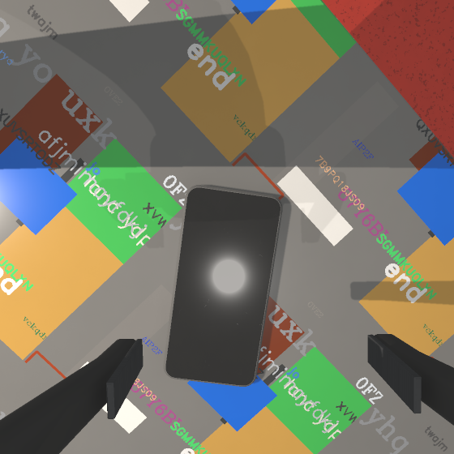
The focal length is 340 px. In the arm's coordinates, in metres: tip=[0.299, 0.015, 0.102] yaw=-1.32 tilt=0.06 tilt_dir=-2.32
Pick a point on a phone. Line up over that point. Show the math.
Phone: at (221, 285)
Where the gripper would land: (238, 281)
Offset right in the picture ≈ -0.013 m
Offset up in the picture ≈ -0.003 m
Picture right, in the arm's axes = (cos(yaw), sin(yaw)) = (cos(-1.32), sin(-1.32)) = (0.248, -0.969)
Picture up, in the arm's axes = (-sin(yaw), cos(yaw)) = (0.969, 0.248)
Move = offset right · picture right + offset up · picture up = -0.013 · (0.248, -0.969) + (-0.003) · (0.969, 0.248) = (-0.006, 0.012) m
Target = tip + move = (0.299, 0.015) + (-0.006, 0.012) = (0.293, 0.027) m
Distance to move = √((-0.006)² + 0.012²) = 0.013 m
Lined up before the move (within 0.02 m)? 0.013 < 0.02, so yes
